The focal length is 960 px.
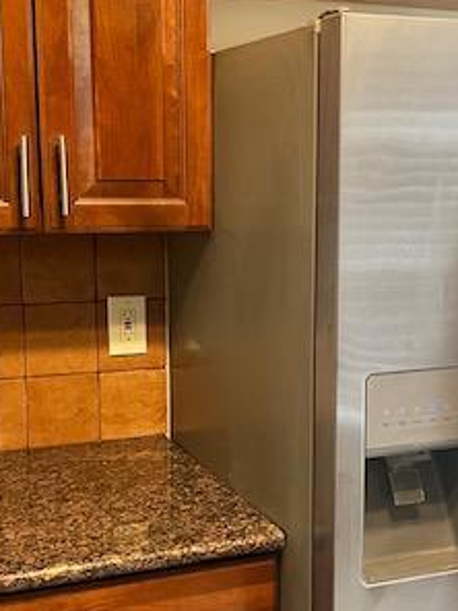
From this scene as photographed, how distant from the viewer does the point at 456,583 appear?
155 cm

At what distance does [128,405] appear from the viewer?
212cm

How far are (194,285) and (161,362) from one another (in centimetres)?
26

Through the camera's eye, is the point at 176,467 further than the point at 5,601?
Yes

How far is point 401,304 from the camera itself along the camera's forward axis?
56.8 inches

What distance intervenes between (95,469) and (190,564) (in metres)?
0.44

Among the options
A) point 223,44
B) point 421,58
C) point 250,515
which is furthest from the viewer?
point 223,44

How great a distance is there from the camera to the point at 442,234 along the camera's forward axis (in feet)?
4.76

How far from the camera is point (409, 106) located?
55.2 inches

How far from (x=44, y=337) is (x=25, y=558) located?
670 millimetres

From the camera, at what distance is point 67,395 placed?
207cm

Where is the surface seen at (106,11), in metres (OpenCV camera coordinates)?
(-0.21, -0.50, 1.66)

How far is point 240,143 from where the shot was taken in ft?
5.51

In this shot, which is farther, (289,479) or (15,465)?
(15,465)

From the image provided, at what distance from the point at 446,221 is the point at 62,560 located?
2.55 ft

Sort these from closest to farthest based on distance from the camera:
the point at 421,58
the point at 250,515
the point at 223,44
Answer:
1. the point at 421,58
2. the point at 250,515
3. the point at 223,44

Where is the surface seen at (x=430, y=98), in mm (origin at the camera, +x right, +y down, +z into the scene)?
(295, -302, 1411)

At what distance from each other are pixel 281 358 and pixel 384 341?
0.20 meters

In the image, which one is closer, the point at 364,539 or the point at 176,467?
the point at 364,539

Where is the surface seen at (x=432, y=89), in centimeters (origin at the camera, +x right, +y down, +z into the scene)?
(30, -31, 141)

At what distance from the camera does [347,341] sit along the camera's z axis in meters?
1.42

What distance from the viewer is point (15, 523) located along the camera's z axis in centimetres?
161

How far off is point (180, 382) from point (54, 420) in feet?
0.92
